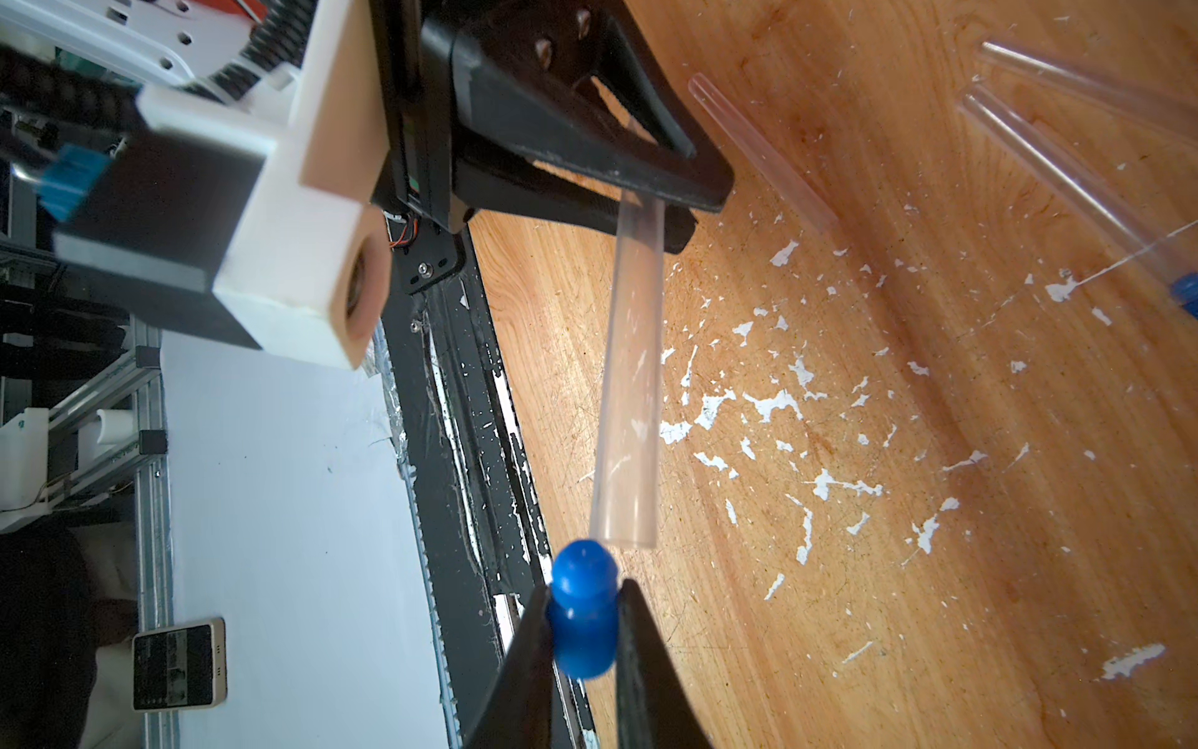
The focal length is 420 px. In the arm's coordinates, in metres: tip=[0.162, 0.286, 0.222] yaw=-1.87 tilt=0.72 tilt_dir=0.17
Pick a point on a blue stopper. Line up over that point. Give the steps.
Blue stopper: pixel (584, 612)
Spot straight below the gripper: (588, 604)
Gap right in the image ≈ 0.004 m
Gap up in the image ≈ 0.002 m
Image right, in the arm's axes = (cos(yaw), sin(yaw)) = (cos(-1.87), sin(-1.87)) = (-0.295, -0.956)
Image up, in the arm's axes = (-sin(yaw), cos(yaw)) = (0.956, -0.295)
Move = gap right × image right + gap up × image up = 0.004 × (-0.295, -0.956) + 0.002 × (0.956, -0.295) = (0.001, -0.004) m
New position = tip + move = (0.162, 0.286) + (0.001, -0.004) = (0.163, 0.282) m
Length of the move = √(0.001² + (-0.004)²) = 0.004 m
Lined up before the move (within 0.02 m)? 0.004 < 0.02, so yes
